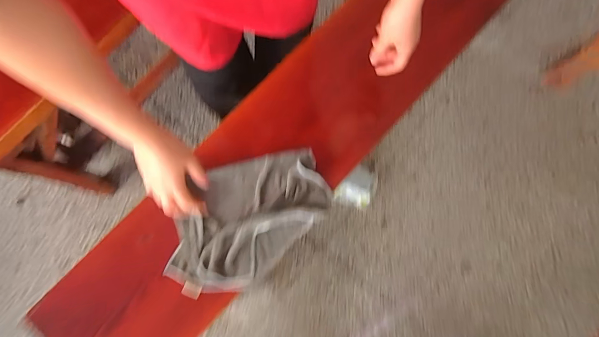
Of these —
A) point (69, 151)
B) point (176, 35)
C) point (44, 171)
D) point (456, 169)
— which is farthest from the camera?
point (456, 169)

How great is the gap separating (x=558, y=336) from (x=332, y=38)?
3.183 feet

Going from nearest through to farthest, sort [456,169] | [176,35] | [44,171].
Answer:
[176,35] → [44,171] → [456,169]

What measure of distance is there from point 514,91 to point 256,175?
902 mm

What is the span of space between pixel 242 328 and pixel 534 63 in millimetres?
1171

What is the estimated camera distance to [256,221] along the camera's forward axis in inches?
20.32

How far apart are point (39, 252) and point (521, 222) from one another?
140.6 cm

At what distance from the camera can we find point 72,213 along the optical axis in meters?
1.002

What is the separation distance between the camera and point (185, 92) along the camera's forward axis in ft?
3.517

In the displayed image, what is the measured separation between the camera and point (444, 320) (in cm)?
90.8

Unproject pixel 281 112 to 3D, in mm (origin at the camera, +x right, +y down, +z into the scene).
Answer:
(-31, -99, 590)

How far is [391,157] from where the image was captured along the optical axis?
101.2 cm

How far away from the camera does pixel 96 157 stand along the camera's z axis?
3.345ft

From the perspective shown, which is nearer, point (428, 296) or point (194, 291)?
point (194, 291)

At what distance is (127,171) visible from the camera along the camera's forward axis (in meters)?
1.021

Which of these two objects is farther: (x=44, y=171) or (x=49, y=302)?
(x=44, y=171)

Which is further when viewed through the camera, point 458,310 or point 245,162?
point 458,310

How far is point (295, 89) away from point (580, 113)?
36.66 inches

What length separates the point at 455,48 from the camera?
1.966ft

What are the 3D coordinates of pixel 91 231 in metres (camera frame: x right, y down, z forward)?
(-0.622, 0.187, 0.992)

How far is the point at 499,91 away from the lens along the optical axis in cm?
102.1

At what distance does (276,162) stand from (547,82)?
0.913m

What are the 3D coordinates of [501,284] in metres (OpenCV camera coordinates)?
(0.561, 0.322, 0.922)
